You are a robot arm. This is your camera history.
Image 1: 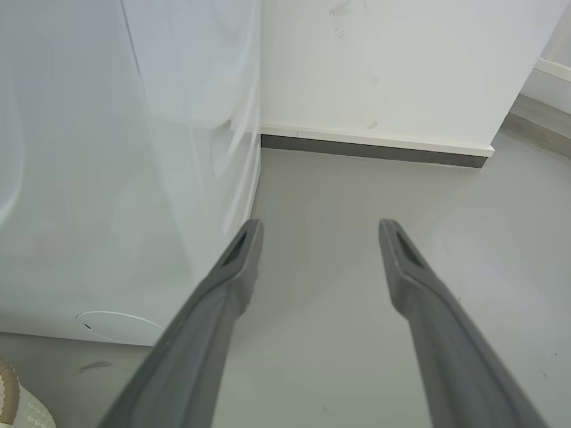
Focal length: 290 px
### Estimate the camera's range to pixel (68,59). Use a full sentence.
The z-distance from the camera to pixel (68,59) is 6.2 in.

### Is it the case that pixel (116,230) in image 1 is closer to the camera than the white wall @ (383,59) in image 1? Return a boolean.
true

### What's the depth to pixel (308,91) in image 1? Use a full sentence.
Seen from the camera, pixel (308,91) in image 1 lies at a depth of 30.0 in.

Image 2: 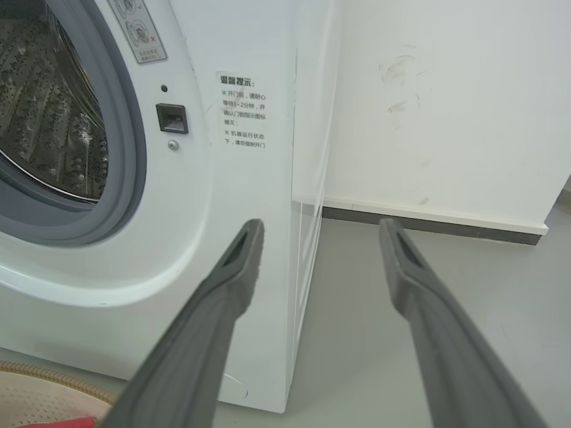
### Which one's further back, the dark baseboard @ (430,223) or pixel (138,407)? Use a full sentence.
Of the dark baseboard @ (430,223) and pixel (138,407), the one with the larger depth is the dark baseboard @ (430,223).

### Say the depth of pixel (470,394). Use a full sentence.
Pixel (470,394) is at a depth of 2.1 in.

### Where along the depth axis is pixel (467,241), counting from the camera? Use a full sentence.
The camera sees pixel (467,241) at a depth of 33.9 in.

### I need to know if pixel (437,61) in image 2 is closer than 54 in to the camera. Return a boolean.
true

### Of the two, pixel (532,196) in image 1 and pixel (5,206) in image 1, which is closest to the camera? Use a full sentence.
Weighing pixel (532,196) in image 1 against pixel (5,206) in image 1 for camera distance, the nearer is pixel (5,206) in image 1.

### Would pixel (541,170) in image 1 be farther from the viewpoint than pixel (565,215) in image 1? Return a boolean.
true

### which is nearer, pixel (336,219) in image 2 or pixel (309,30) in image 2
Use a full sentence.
Between pixel (336,219) in image 2 and pixel (309,30) in image 2, the lens is nearest to pixel (309,30) in image 2.

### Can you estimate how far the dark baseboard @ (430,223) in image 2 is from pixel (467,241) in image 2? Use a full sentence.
The direct distance between pixel (467,241) in image 2 and the dark baseboard @ (430,223) in image 2 works out to 4.9 in.

